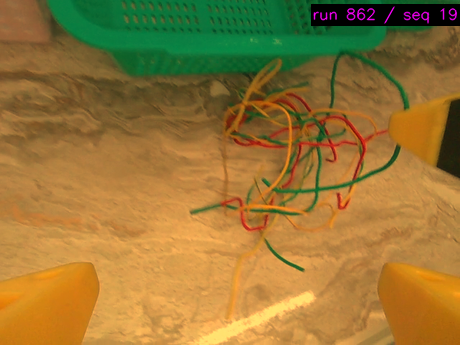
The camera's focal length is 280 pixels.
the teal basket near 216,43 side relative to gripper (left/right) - Left
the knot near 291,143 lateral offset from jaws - Right 5.9 centimetres
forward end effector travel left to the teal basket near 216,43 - 13.9 centimetres
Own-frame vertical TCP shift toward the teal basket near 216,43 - Up
